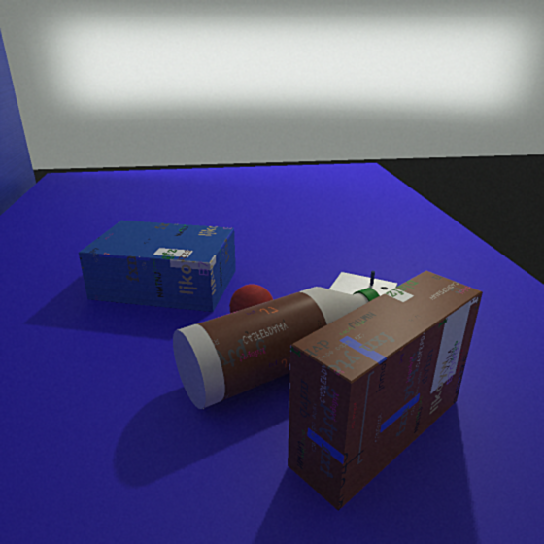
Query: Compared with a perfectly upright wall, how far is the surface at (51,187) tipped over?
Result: 90 degrees
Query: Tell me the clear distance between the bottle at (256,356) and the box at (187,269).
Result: 7.8 cm
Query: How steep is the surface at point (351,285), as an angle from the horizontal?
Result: 0 degrees
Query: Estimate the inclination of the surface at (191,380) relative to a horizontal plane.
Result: 90 degrees
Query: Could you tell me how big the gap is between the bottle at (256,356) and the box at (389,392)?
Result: 4.2 cm
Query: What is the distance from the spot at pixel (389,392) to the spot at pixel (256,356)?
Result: 10.7 cm
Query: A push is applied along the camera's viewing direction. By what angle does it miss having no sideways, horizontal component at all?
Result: 63 degrees
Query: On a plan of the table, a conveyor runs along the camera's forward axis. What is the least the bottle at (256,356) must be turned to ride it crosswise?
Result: 32 degrees
